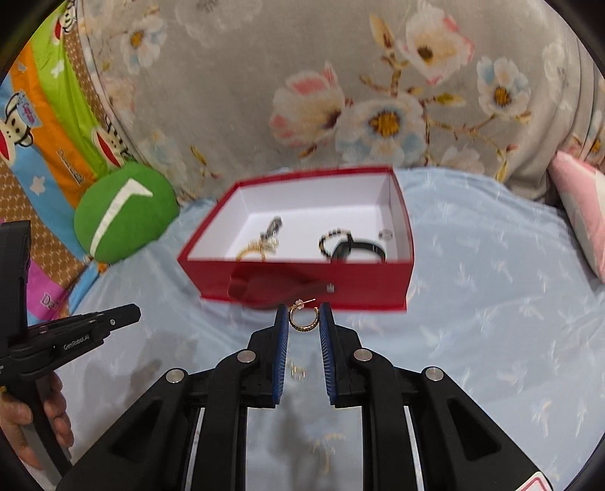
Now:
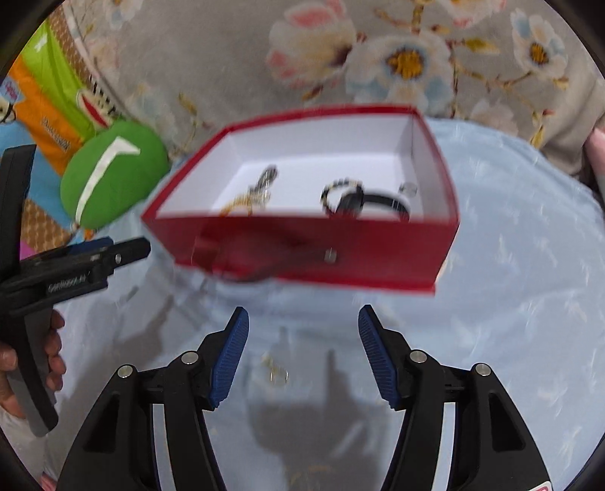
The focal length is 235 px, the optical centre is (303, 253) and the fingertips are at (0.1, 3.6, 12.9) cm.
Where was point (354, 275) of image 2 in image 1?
[348, 301]
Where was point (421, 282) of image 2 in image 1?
[395, 304]
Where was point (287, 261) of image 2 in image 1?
[299, 292]
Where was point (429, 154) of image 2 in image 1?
[400, 207]
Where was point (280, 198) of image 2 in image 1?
[285, 244]
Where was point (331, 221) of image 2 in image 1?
[329, 265]
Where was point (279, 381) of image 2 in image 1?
[298, 376]
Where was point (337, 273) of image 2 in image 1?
[335, 300]
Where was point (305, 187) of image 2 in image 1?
[304, 234]
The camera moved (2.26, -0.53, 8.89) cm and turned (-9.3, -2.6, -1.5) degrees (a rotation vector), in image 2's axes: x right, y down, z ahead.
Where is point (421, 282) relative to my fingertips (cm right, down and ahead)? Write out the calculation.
Same point in image 1: (395, 304)
Lens distortion: too large to triangulate
Estimated depth ≈ 19.7 cm
Right of the camera ≈ 10.9 cm
Down from the camera ≈ 2.7 cm
From the fingertips = (right, down, depth) - fingertips = (10.9, 2.7, 19.7) - (0.1, 3.6, 12.9) = (10.8, -0.9, 6.8) cm
Is that point where the fingertips would close? no
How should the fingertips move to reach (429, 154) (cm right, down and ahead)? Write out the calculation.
Same point in image 1: (400, 207)
Lens distortion: too large to triangulate
Estimated depth ≈ 22.1 cm
Right of the camera ≈ 14.2 cm
Down from the camera ≈ -11.2 cm
From the fingertips = (right, down, depth) - fingertips = (14.2, -11.2, 22.1) - (0.1, 3.6, 12.9) = (14.1, -14.8, 9.2) cm
Is that point where the fingertips would close? no
